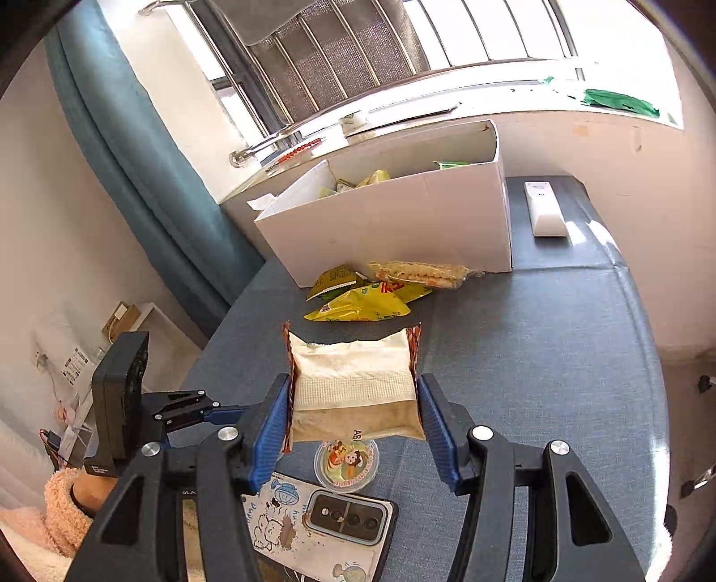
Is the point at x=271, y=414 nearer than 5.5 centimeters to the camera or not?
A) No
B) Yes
A)
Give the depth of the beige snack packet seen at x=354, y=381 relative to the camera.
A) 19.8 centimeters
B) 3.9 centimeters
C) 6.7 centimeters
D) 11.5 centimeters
D)
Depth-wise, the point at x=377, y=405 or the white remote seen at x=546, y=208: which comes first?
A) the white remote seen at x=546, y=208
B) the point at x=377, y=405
B)
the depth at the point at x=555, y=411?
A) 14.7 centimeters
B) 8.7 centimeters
A)
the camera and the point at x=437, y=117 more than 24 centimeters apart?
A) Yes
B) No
A)
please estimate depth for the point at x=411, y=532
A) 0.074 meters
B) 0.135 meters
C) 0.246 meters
B)
